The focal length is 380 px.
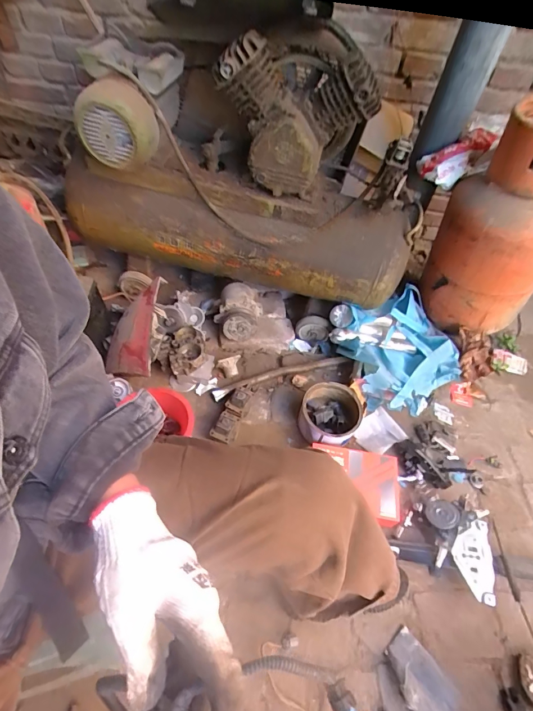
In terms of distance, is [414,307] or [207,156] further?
[414,307]

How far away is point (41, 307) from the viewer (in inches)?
12.03

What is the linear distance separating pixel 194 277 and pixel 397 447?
0.786 metres

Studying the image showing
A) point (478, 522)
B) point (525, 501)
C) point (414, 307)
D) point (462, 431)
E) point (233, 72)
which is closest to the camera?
point (233, 72)

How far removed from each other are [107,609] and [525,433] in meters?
1.156

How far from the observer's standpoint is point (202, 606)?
0.860 ft

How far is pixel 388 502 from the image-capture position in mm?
872

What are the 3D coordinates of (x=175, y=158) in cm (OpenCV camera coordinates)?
(-20.8, -44.9, 87.7)

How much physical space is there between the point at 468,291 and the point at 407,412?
386 millimetres

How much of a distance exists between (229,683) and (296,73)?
3.301 ft

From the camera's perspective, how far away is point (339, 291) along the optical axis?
104.2 cm

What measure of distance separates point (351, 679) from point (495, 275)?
38.50 inches

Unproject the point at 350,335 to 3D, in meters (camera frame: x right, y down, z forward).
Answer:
(0.245, -0.058, 1.117)

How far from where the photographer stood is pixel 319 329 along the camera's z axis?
1151 millimetres

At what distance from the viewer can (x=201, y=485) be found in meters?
0.435

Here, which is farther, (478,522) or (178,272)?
(178,272)

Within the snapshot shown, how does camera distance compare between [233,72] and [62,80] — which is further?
[62,80]

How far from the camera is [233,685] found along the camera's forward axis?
233 mm

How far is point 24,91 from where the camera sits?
117.2cm

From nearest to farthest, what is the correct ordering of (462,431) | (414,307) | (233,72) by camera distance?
(233,72) → (462,431) → (414,307)

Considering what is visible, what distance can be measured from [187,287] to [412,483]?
2.870 feet

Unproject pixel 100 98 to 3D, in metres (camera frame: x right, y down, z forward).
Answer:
(-0.322, -0.499, 0.746)

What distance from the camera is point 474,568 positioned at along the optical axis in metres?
0.811
